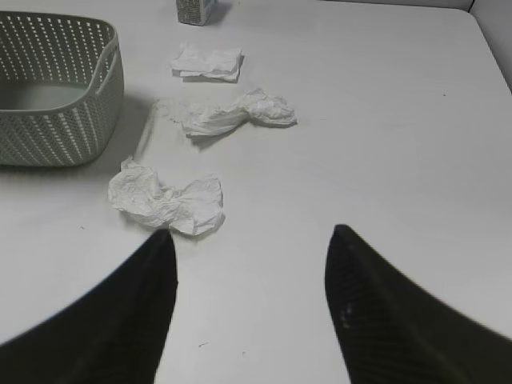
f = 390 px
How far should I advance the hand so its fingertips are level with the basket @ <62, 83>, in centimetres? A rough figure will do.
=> Approximately 38cm.
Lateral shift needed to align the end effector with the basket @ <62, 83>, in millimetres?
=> Roughly 219mm left for the basket @ <62, 83>.
